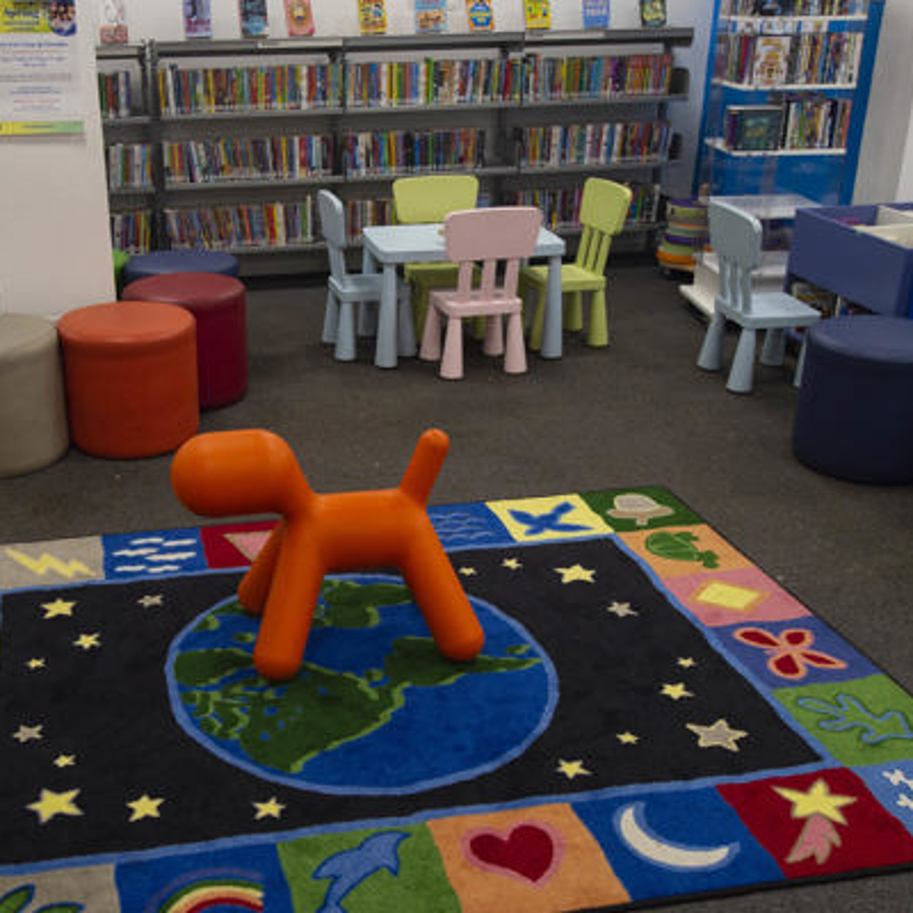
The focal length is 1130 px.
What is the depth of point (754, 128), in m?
6.27
